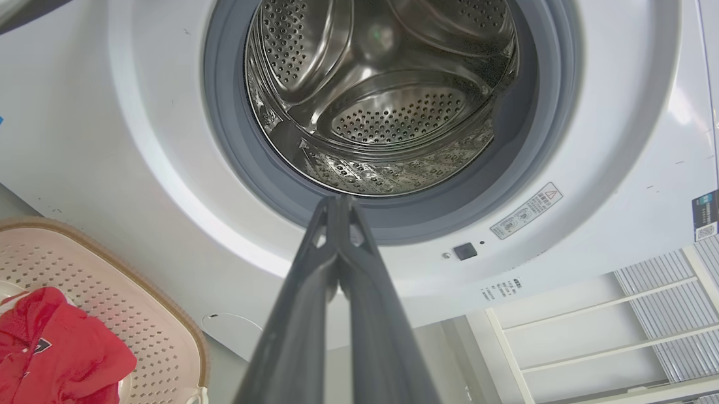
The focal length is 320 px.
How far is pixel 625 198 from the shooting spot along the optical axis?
0.324 m

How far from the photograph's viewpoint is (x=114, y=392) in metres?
0.369

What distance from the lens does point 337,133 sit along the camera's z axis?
749mm

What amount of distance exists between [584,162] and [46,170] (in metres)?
0.606

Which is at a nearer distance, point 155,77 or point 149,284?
point 155,77

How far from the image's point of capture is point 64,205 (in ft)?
1.296

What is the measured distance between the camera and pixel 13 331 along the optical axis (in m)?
0.324

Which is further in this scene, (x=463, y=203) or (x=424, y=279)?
(x=424, y=279)

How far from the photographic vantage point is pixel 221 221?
40.6 cm

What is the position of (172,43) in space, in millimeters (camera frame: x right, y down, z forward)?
(-175, -148, 282)

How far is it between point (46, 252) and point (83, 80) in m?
0.207

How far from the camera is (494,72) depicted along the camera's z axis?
640mm

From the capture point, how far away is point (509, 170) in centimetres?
33.5

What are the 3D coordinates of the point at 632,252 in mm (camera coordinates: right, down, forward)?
(304, 56, 366)

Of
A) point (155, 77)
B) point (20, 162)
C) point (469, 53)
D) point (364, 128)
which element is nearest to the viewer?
point (155, 77)

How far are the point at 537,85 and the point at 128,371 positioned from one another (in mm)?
554

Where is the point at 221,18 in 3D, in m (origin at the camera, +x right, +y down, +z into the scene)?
(-0.121, -0.161, 0.266)

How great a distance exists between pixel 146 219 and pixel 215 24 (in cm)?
26.1

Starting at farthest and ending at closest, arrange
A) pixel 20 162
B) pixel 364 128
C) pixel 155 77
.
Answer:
pixel 364 128 > pixel 20 162 > pixel 155 77

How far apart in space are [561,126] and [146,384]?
0.594 metres

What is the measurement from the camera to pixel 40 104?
0.306 meters

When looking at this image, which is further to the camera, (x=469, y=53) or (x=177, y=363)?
(x=469, y=53)

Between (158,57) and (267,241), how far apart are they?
24.3 cm
